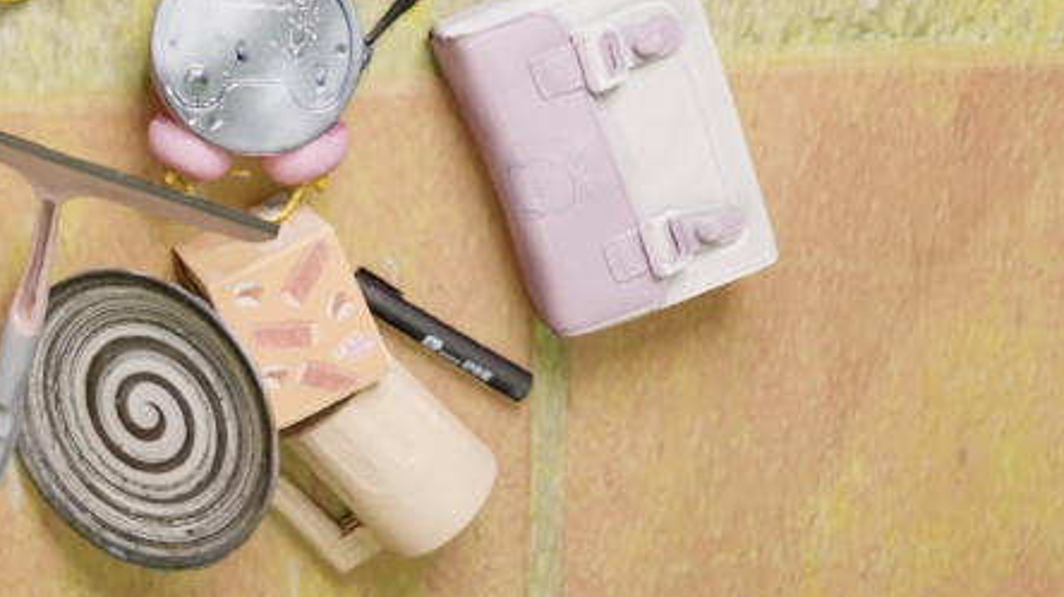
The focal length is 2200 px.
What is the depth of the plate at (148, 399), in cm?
122.2
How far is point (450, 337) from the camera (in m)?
1.291
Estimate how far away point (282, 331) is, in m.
1.196
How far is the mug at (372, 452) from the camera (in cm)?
127.9
